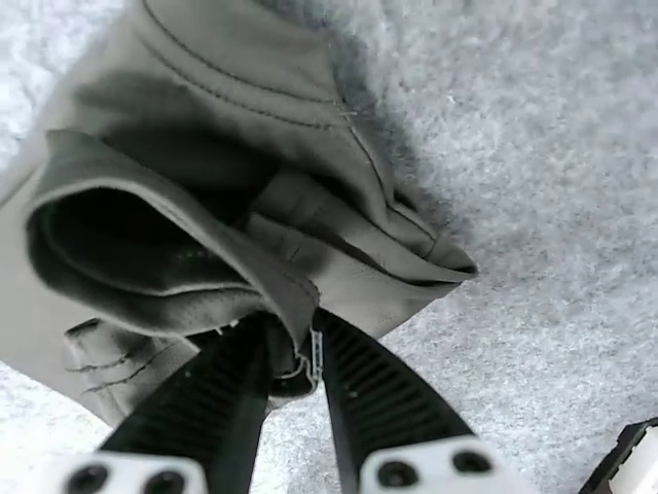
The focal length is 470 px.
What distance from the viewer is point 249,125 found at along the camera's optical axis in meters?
0.15

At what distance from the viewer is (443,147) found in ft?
0.53

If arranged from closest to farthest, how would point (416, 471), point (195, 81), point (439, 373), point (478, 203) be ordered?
point (416, 471)
point (195, 81)
point (478, 203)
point (439, 373)

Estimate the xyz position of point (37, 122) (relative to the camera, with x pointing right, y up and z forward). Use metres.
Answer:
(-0.094, 0.039, 0.157)

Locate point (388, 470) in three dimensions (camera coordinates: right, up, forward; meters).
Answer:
(0.011, -0.036, 0.073)

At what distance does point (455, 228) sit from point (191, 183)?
0.10 meters

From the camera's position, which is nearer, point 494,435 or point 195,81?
point 195,81

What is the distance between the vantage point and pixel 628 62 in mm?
147

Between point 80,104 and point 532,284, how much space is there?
17.8 centimetres

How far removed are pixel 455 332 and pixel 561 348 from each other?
0.05 metres

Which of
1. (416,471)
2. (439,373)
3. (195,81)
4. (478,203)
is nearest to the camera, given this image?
(416,471)

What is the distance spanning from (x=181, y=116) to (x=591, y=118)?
0.14 meters

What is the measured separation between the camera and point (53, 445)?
0.25 metres

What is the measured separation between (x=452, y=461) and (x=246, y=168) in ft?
0.36

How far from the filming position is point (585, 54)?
0.15 metres

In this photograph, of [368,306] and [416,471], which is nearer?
[416,471]

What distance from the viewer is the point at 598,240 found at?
7.09 inches

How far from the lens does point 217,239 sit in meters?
0.11

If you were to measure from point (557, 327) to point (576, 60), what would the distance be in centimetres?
11.2

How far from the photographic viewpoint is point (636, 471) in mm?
234

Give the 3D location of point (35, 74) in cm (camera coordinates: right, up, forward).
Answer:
(-9.1, 5.4, 15.1)

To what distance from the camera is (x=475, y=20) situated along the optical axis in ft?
0.47

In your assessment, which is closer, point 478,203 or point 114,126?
point 114,126
